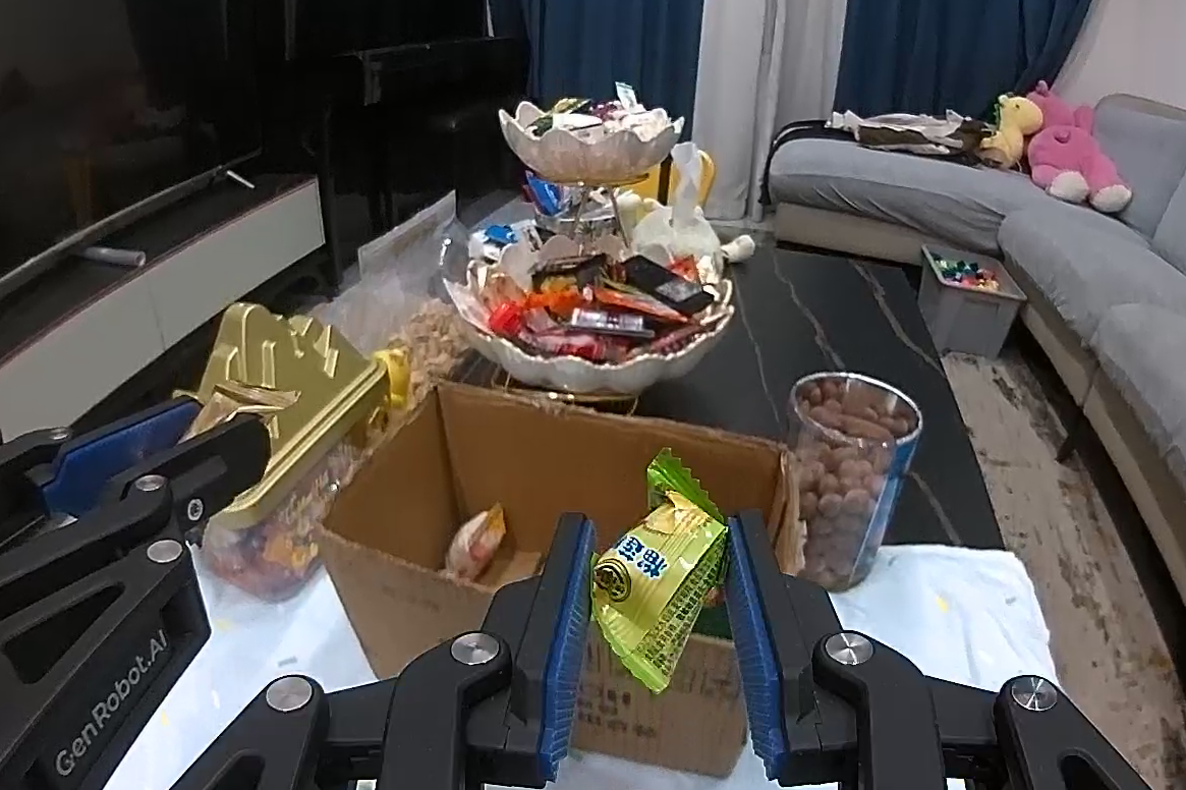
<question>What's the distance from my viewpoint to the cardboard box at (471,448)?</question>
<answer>40.8 cm</answer>
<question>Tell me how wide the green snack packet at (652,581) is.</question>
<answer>2.0 cm</answer>
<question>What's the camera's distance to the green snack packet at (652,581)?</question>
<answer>11.0 cm</answer>
